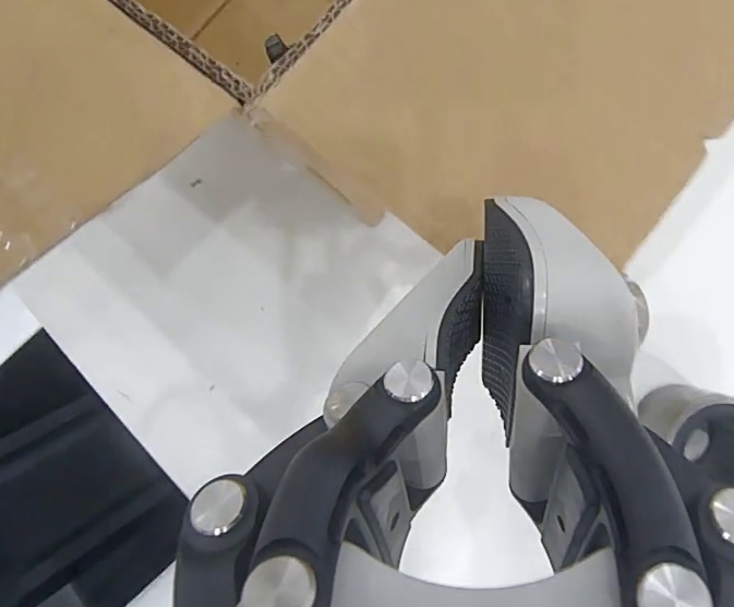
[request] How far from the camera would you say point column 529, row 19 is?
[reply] 15.3 centimetres
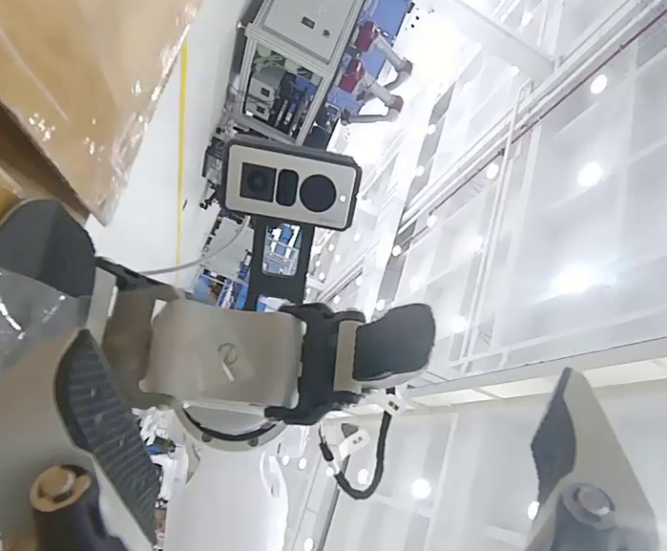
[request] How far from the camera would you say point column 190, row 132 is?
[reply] 408.0 centimetres
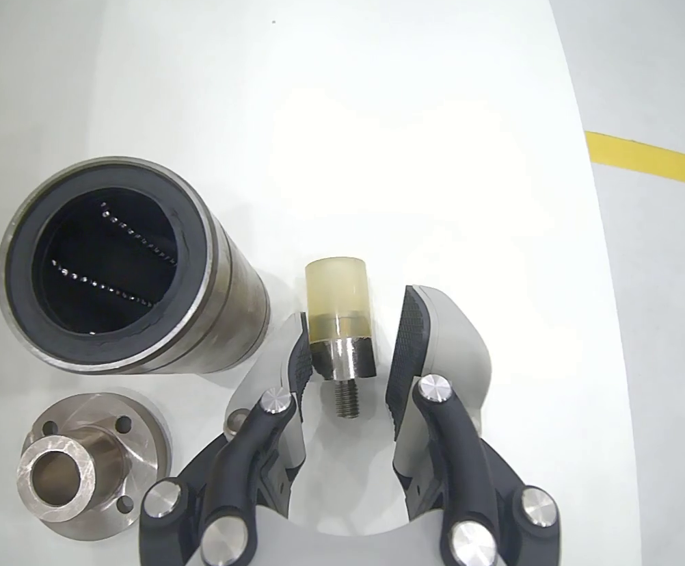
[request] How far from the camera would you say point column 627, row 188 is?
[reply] 85.5 centimetres
